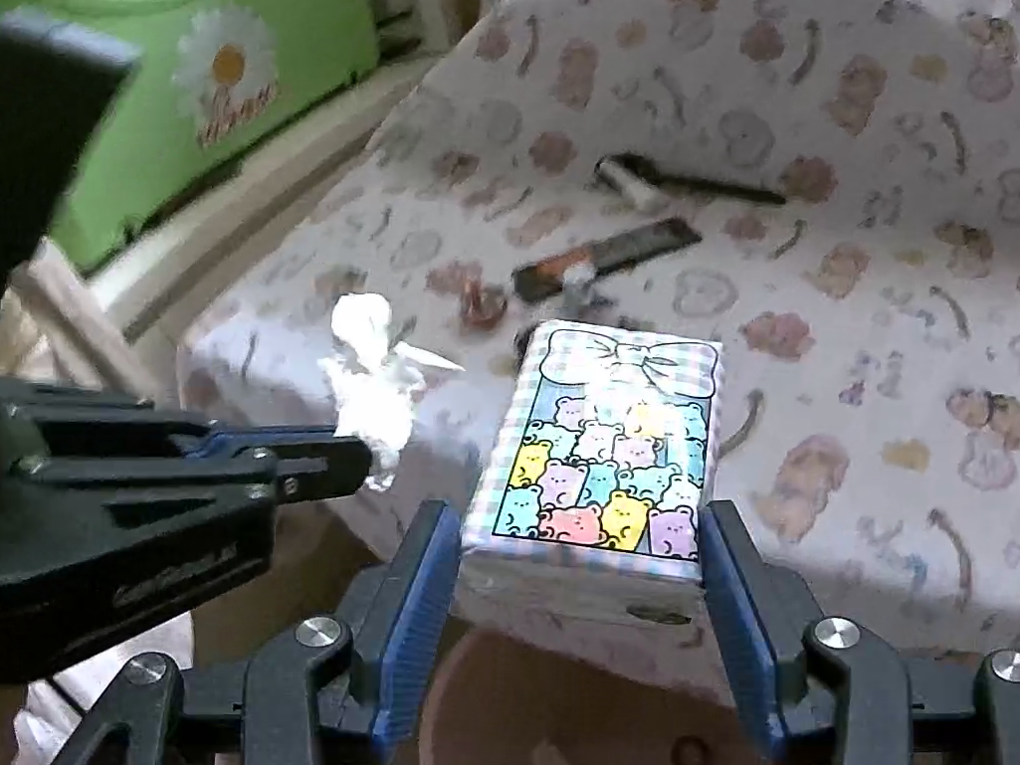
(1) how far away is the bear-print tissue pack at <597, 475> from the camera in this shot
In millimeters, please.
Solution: 131 mm
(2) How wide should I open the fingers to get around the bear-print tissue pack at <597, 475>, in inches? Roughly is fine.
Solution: 2 in
